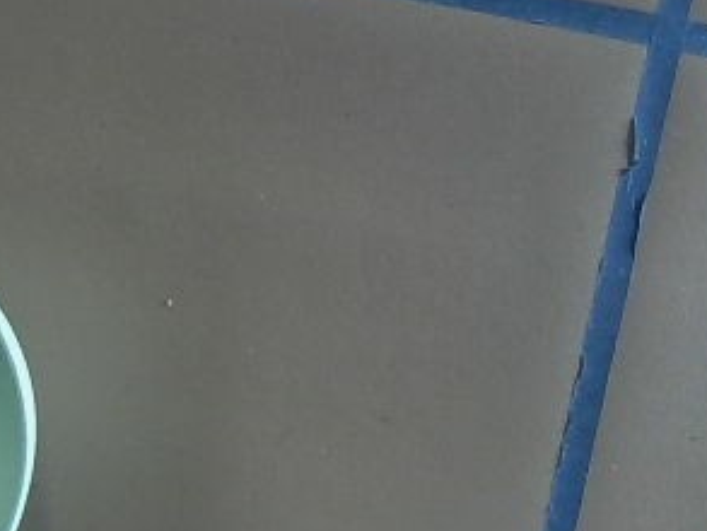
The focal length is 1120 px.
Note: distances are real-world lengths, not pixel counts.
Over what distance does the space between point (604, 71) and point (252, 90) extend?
0.111 meters

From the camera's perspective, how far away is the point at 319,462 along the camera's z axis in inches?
14.11

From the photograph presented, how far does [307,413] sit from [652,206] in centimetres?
12.8

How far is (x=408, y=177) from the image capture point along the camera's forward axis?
1.172 feet

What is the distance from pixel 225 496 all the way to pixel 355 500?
42 millimetres

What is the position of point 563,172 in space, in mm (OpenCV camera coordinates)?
(66, -29, 359)

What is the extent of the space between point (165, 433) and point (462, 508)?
0.323ft

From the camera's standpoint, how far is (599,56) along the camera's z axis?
0.358 meters

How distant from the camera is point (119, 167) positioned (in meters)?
0.355

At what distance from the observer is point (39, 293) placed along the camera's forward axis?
0.355 meters

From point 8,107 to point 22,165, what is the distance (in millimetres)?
19

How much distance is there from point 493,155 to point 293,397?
0.100m

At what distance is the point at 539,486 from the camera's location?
361mm

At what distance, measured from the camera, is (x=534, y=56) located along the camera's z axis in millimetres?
358

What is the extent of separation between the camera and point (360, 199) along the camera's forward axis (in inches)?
14.06

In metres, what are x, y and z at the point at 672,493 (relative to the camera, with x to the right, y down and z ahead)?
(0.101, 0.073, 0.362)

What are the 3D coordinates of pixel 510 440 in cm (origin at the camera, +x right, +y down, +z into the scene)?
(5.0, 5.6, 36.0)

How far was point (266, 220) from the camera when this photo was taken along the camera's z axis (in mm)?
356
